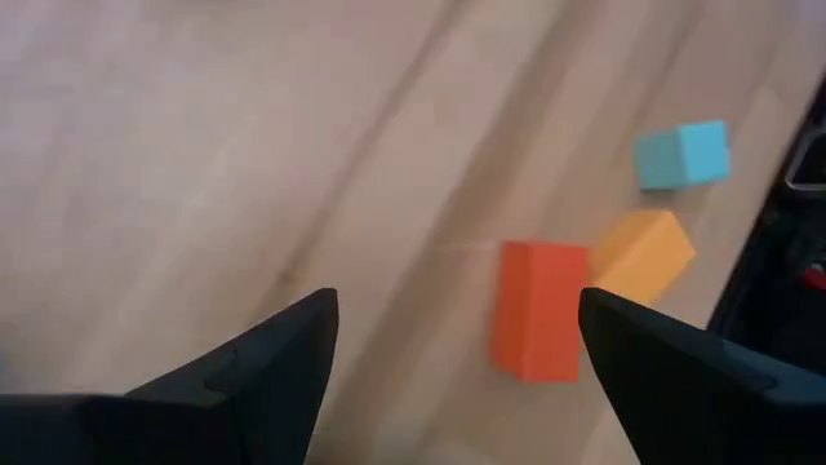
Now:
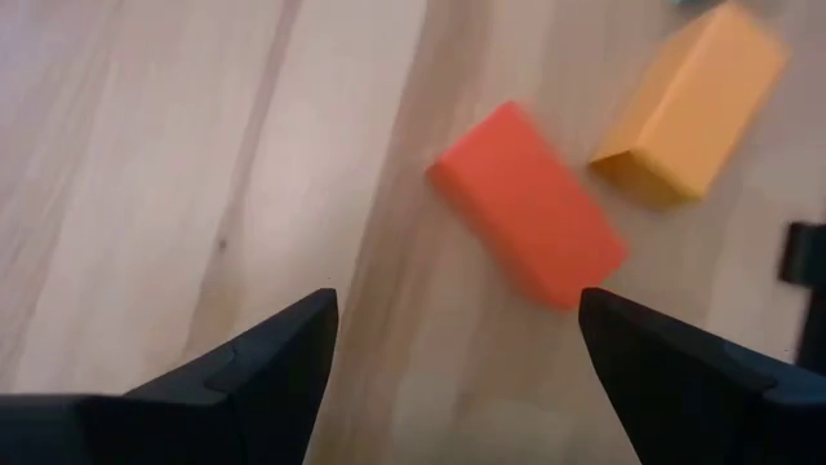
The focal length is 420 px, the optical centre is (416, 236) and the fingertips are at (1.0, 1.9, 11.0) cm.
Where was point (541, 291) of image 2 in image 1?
[519, 362]
